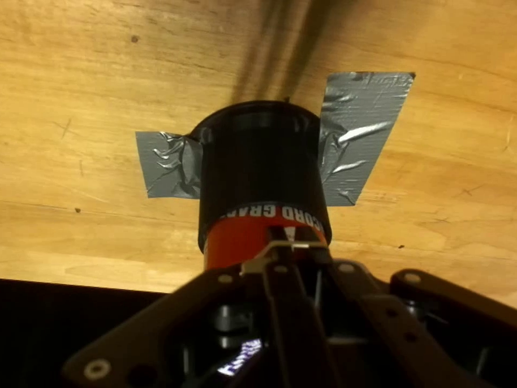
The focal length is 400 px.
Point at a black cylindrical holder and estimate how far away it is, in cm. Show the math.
Pixel: (257, 136)
Edge pixels: (200, 179), (318, 169)
Apparent span = sqrt((318 - 200)**2 + (179 - 169)**2) = 118 px
Physical span ~ 7.1 cm
Depth = focal length * physical span / apparent span = 400 * 7.1 / 118 = 24.1 cm
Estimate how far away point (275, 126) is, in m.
0.234
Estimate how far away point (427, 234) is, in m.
0.351
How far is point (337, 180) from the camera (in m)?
0.292
